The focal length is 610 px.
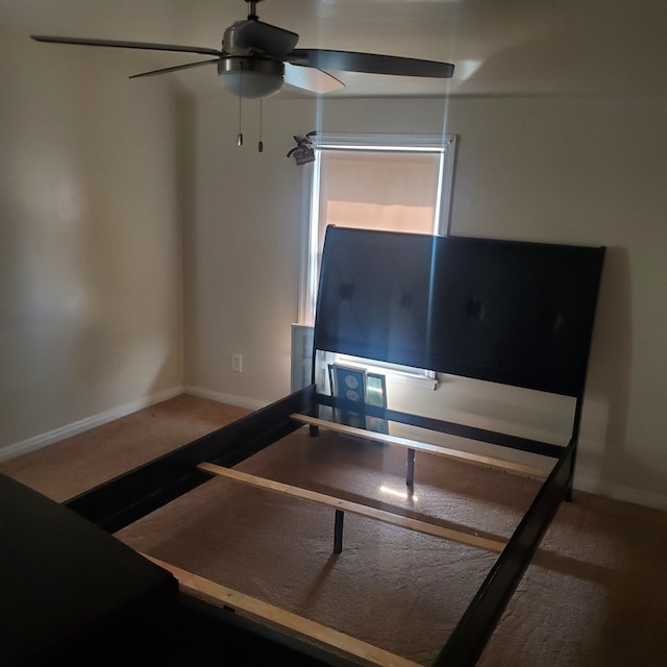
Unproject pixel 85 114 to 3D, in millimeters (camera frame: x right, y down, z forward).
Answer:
(-1314, -1165, 3236)

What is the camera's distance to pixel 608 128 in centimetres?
280

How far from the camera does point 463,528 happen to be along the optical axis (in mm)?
2695

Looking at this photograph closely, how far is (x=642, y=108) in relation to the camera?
107 inches

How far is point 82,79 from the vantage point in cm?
318

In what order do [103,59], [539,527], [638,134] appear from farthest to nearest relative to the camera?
[103,59]
[638,134]
[539,527]

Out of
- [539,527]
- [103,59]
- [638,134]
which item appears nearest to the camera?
[539,527]

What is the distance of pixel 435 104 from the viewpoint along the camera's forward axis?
124 inches

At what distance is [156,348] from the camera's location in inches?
157

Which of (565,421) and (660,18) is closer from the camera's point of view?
(660,18)

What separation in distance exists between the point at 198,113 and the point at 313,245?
1.13 metres

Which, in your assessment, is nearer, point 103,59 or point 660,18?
point 660,18

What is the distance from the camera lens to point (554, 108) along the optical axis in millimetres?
2891

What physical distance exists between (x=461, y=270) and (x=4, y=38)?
241cm

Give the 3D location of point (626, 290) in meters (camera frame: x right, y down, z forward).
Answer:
(1.38, -0.20, 2.87)

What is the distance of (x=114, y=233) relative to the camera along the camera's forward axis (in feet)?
11.6

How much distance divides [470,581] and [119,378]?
2400 millimetres

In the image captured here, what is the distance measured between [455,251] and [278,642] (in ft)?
7.24

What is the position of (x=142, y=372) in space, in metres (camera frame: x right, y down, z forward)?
(-1.22, 0.25, 3.90)

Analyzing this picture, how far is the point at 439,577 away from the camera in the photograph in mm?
2354

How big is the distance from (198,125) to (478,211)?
1.87 meters

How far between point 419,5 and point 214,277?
7.32ft

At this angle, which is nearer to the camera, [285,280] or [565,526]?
[565,526]
